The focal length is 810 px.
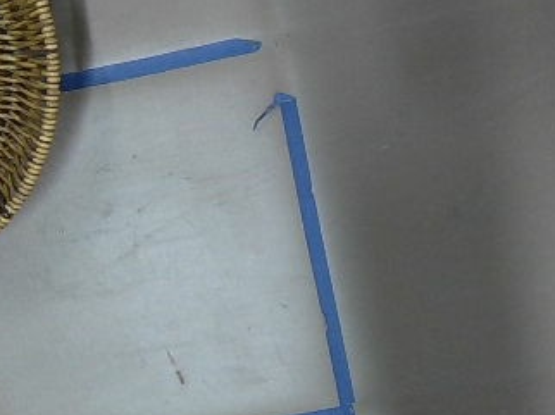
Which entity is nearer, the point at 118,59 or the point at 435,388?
the point at 118,59

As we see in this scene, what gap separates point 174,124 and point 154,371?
15.8 centimetres

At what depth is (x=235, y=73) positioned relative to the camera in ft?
1.52

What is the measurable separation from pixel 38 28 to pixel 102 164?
8.7 cm

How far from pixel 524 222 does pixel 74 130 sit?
10.75 inches

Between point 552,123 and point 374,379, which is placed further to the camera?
point 374,379

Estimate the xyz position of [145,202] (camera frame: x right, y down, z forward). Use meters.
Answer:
(-0.079, -0.003, 0.484)

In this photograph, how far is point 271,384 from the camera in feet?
1.68

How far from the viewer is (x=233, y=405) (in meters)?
0.52

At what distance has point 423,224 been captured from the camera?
483 mm

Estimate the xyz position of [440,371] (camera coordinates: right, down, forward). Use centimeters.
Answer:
(10.3, 10.4, 50.7)

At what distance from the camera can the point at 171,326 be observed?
0.50 m

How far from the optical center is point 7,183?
1.493ft

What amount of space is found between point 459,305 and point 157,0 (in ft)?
0.84

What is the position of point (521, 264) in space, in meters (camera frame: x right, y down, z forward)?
(0.149, 0.035, 0.488)

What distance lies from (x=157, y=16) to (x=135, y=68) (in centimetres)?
3.2

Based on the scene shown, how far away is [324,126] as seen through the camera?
1.542 ft

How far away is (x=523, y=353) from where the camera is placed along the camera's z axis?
50.3cm

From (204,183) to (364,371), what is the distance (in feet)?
0.51

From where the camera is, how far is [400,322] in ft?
1.64

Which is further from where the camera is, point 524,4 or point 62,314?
point 62,314
